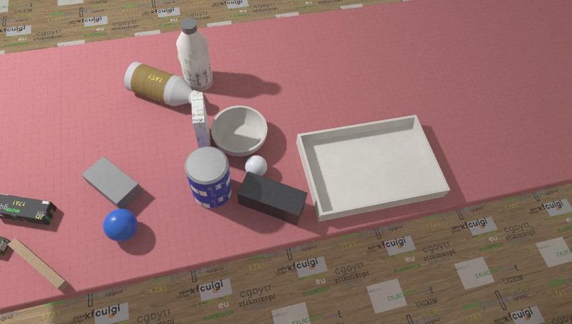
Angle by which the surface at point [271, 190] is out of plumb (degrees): 90
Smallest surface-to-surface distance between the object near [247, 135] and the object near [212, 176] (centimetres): 3.6
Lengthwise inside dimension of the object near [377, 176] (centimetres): 24.8
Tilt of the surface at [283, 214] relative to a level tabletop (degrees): 90
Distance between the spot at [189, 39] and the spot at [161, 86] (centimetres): 11.5
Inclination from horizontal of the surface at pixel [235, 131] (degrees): 0
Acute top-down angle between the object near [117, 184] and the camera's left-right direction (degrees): 37
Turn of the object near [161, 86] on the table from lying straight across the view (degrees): 21
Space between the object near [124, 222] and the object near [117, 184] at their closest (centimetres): 1.0
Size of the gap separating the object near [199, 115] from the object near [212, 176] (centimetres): 4.0
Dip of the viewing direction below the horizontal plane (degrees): 61
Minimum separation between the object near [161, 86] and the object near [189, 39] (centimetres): 0.6
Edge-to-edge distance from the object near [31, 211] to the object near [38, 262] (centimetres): 3.6
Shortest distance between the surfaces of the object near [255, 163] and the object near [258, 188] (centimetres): 0.7
